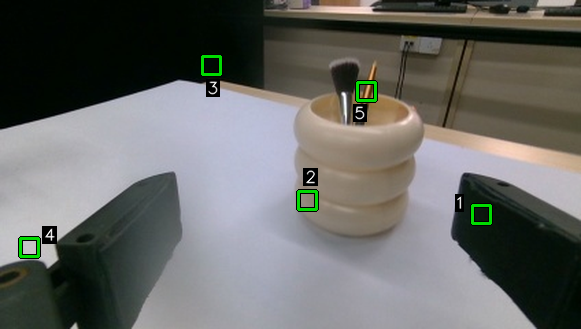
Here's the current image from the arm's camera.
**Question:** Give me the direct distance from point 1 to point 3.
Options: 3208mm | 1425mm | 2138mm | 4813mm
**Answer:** 1425mm

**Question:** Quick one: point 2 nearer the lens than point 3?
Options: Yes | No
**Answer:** Yes

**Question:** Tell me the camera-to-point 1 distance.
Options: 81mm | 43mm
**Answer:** 81mm

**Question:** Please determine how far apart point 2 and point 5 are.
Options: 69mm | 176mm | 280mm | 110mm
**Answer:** 110mm

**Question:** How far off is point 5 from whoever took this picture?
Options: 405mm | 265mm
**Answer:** 265mm

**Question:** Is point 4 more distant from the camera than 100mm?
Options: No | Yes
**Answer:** Yes

